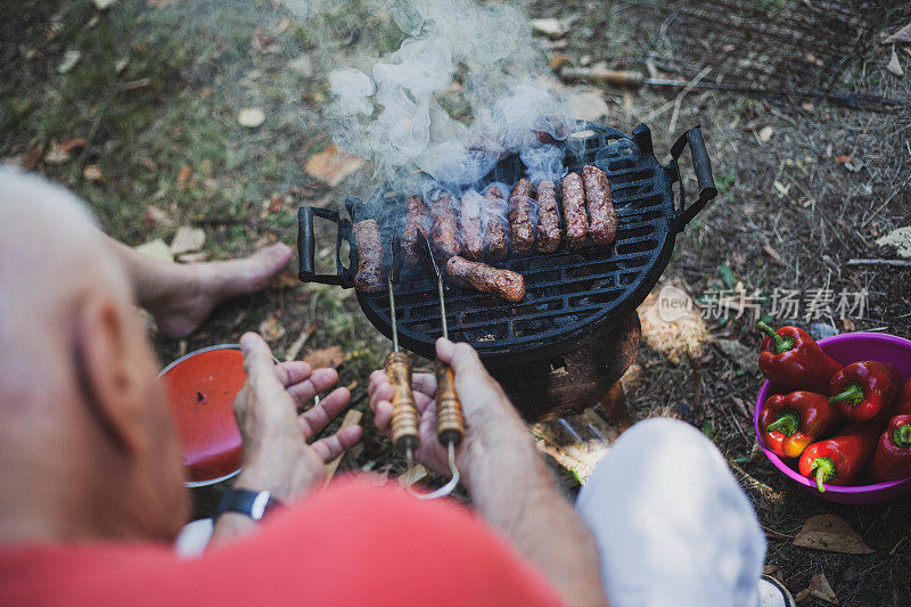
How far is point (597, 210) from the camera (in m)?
2.576
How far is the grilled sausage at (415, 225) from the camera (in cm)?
275.2
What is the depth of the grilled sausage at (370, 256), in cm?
265.6
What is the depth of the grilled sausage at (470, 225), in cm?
274.0
